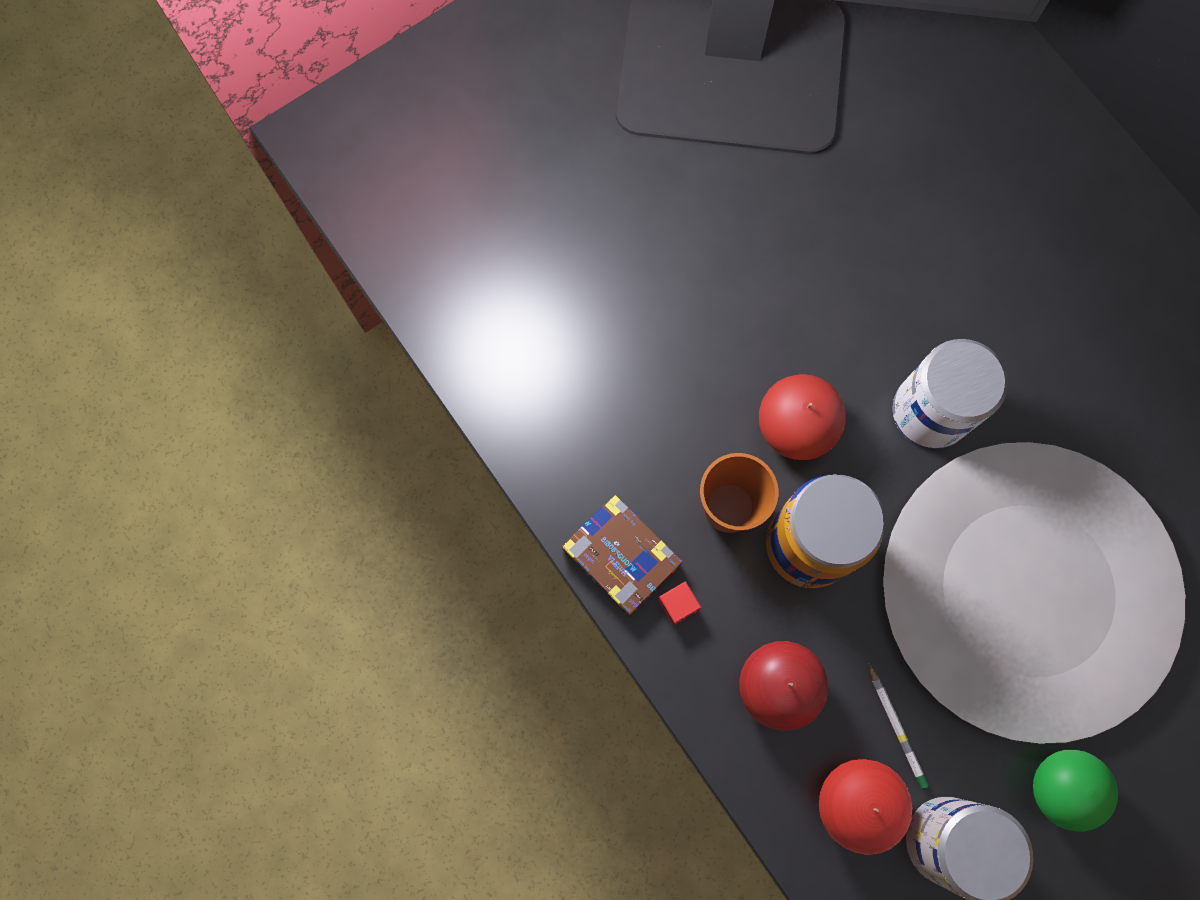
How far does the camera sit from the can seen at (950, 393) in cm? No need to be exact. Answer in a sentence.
The z-distance from the camera to the can seen at (950, 393) is 100 centimeters.
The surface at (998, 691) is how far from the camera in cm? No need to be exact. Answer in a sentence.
The range from the camera to the surface at (998, 691) is 105 centimeters.
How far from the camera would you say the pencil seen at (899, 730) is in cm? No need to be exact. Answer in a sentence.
The distance between the camera and the pencil seen at (899, 730) comes out to 104 centimeters.
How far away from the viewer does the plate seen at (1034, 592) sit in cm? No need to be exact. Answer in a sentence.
From the viewpoint of this photo, the plate seen at (1034, 592) is 107 centimeters away.
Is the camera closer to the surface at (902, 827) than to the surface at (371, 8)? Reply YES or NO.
YES
